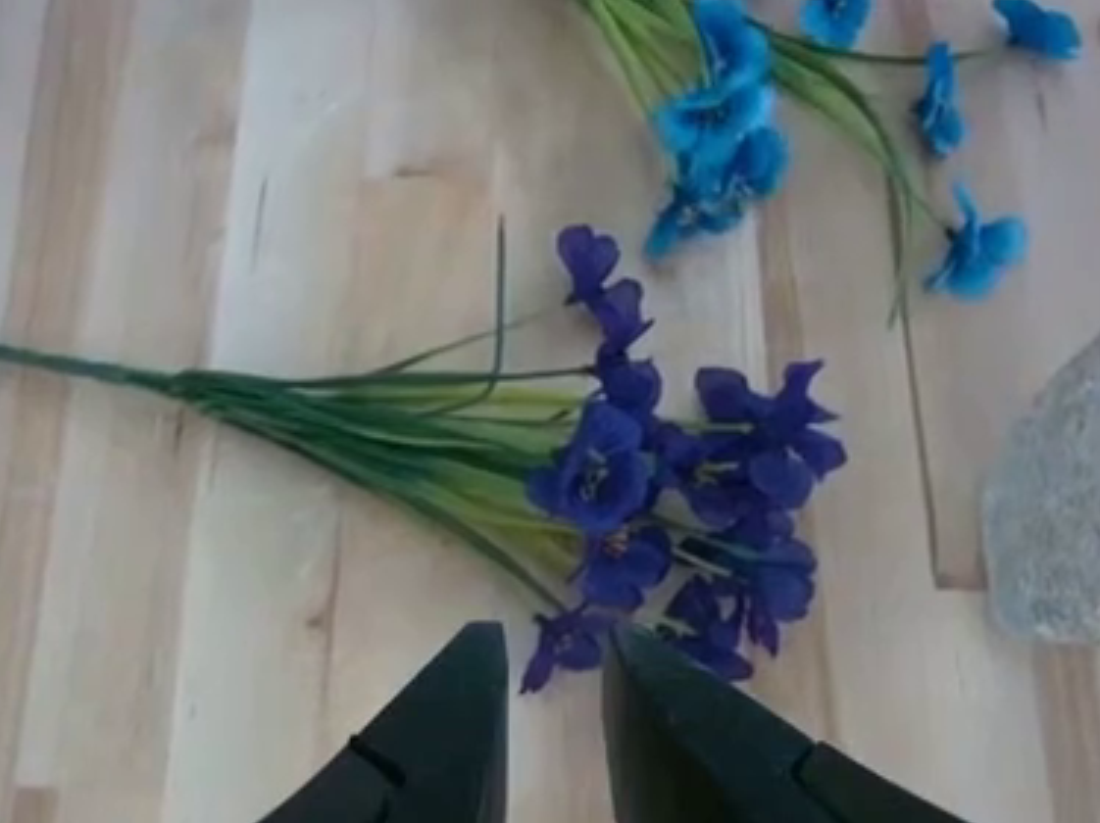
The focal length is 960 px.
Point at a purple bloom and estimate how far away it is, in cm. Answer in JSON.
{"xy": [589, 489], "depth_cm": 23.4}
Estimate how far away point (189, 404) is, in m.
0.296
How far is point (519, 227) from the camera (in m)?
0.315
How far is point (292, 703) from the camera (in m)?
0.273
